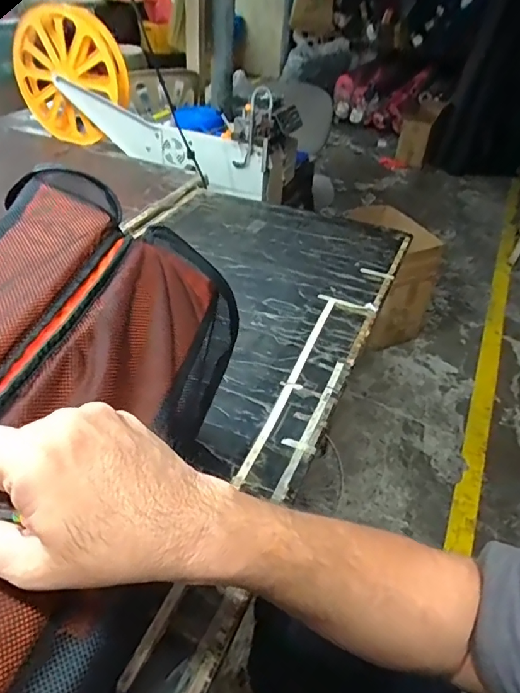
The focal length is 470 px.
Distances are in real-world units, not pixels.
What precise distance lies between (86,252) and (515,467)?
157.0 centimetres

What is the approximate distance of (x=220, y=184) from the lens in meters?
1.506

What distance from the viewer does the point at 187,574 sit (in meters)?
0.233

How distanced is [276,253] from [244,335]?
1.000ft

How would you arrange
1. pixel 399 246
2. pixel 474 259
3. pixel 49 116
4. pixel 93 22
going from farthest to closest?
pixel 474 259 > pixel 49 116 > pixel 93 22 > pixel 399 246

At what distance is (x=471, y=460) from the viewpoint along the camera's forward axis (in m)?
1.570

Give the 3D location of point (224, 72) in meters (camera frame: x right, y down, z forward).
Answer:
(-0.192, -1.464, 2.579)

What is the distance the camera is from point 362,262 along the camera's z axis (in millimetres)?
1077

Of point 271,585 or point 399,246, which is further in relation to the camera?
point 399,246

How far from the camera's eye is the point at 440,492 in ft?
4.880

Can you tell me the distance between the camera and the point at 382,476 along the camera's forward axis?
153.1 centimetres

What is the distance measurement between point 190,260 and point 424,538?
1223 mm

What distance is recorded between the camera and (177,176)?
1418mm

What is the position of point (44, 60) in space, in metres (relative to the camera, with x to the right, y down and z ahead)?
(-0.695, -0.923, 1.560)

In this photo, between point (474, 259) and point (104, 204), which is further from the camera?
point (474, 259)

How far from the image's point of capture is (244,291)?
97.6 centimetres

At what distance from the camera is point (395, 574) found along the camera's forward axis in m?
0.304

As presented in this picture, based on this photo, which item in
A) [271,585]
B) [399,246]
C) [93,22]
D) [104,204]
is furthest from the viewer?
[93,22]

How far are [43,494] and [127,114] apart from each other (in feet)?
5.030

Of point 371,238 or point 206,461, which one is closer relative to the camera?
point 206,461

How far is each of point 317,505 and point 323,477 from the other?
0.092 m

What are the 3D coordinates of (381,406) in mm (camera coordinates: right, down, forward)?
(454, 227, 1755)

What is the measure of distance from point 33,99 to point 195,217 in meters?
0.913
